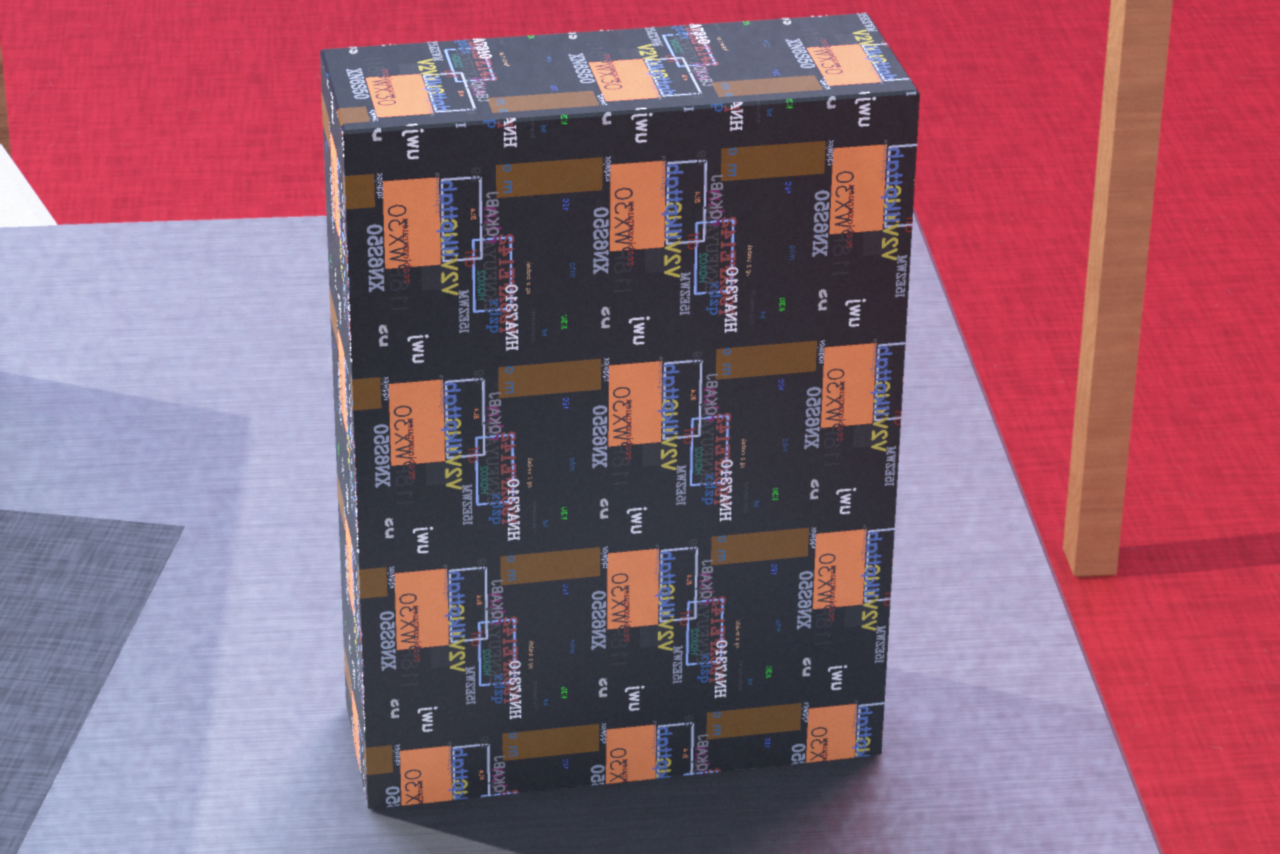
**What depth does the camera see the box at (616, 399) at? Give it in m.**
0.91 m

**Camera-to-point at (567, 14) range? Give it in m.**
3.42 m

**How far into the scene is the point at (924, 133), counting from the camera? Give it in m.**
3.18 m

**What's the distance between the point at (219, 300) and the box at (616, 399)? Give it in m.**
0.36 m

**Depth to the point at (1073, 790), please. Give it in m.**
0.98 m

